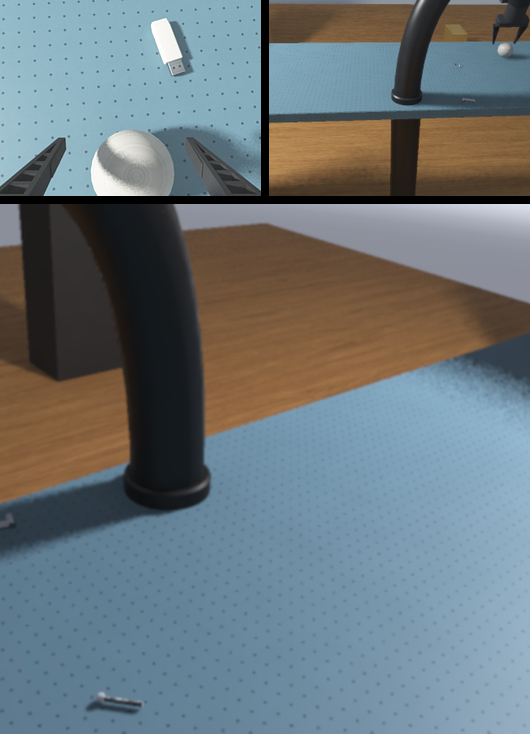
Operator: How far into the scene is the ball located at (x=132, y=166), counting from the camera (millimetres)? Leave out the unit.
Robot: 140
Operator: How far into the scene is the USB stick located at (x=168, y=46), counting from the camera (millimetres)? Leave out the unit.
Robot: 206
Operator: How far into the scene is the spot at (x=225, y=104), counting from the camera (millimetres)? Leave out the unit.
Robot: 210
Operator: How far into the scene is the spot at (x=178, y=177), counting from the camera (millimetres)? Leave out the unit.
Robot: 196
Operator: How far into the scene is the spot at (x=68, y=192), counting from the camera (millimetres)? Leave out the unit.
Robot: 188
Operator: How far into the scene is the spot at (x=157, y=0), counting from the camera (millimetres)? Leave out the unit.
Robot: 222
